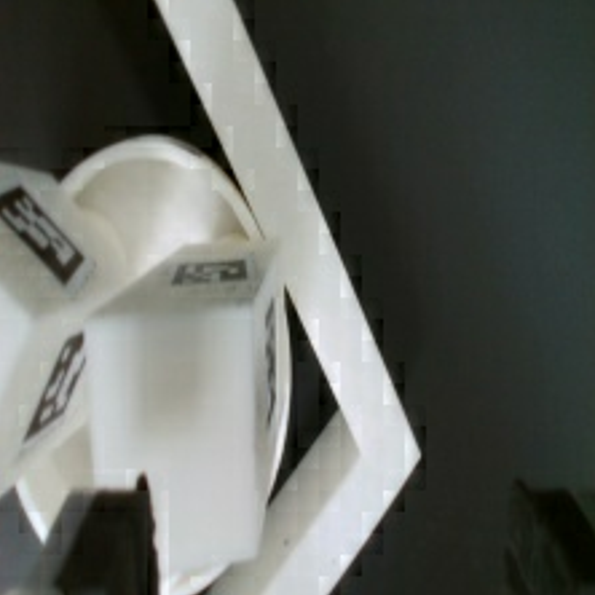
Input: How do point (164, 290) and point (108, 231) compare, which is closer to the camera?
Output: Point (164, 290), I think.
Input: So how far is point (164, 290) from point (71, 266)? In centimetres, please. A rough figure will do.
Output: Somewhere around 3 cm.
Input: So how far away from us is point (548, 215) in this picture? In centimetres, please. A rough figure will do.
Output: Depth: 21 cm.
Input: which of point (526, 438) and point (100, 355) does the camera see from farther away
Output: Point (526, 438) is deeper.
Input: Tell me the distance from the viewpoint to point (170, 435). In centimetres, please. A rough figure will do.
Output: It's about 10 cm away.
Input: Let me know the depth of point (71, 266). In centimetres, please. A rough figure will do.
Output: Roughly 12 cm from the viewpoint.
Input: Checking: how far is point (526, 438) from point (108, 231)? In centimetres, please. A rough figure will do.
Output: Somewhere around 21 cm.
